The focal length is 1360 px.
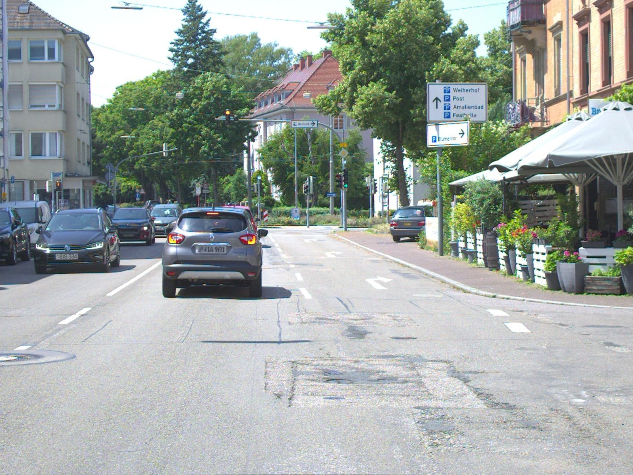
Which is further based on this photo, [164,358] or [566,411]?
[164,358]

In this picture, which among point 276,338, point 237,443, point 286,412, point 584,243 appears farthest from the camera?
point 584,243

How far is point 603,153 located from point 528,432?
54.6 ft

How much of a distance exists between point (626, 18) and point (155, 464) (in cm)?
2990

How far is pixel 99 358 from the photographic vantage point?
13959 mm

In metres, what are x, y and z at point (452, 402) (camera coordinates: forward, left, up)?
(11.12, -1.12, -1.34)

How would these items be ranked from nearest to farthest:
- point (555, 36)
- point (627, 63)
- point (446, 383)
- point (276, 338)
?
point (446, 383)
point (276, 338)
point (627, 63)
point (555, 36)

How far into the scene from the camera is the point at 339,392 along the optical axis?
38.2ft

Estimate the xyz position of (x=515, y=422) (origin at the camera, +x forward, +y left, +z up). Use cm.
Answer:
(1000, -146, -135)

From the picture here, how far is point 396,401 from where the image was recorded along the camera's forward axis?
1113 cm

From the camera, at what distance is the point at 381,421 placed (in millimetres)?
9952

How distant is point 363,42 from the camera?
68.0m

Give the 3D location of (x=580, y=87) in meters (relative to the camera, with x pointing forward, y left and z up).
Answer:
(40.82, -7.94, 4.48)

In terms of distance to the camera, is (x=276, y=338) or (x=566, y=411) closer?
(x=566, y=411)

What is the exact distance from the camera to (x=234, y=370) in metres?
13.1

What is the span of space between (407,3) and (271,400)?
58.4 m

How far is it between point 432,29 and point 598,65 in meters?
27.8

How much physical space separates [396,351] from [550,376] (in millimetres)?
2391

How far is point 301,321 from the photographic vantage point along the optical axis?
18791 millimetres

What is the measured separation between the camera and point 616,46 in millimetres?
37071

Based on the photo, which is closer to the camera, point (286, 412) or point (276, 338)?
point (286, 412)

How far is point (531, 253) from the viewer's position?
30.4 metres

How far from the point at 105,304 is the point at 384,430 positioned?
1260 cm
